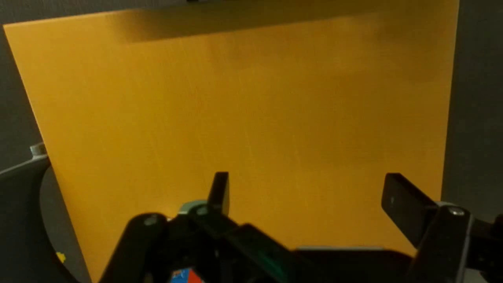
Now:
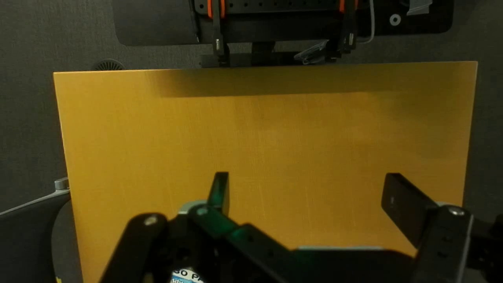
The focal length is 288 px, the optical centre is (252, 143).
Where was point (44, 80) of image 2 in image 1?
[7, 51]
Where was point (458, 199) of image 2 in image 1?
[444, 122]
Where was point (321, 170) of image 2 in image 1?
[306, 106]
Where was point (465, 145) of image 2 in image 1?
[451, 65]
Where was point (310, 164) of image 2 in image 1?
[294, 101]
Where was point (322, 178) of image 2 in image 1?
[308, 114]
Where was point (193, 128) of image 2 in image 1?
[167, 75]
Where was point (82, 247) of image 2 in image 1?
[72, 210]
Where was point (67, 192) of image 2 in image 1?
[46, 156]
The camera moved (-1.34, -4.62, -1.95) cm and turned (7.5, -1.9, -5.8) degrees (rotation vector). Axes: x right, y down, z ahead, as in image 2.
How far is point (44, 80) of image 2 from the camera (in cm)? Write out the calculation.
Match in image 1: (7, 51)
Lens distortion: small
With the camera's turn undone = (7, 51) rotated by (-7.5, 1.9, 5.8) degrees = (39, 71)
Disparity in y = 71 - 80 = -9 px, too small to triangulate
Depth ~ 158.1 cm
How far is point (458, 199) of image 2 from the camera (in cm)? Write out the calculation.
Match in image 1: (444, 122)
Lens distortion: small
With the camera's turn undone = (444, 122) rotated by (-7.5, 1.9, 5.8) degrees = (458, 180)
Disparity in y = 180 - 199 = -19 px
Pixels from centre = 180 - 143 = 37 px
Depth = (focal length * move down - pixels from centre * move ahead) / disparity = (288 * (-4.62) - 37 * (-1.95)) / (-19) = (-1330.56 - (-72.15)) / (-19) = -1258.41 / (-19) = 66.2 cm
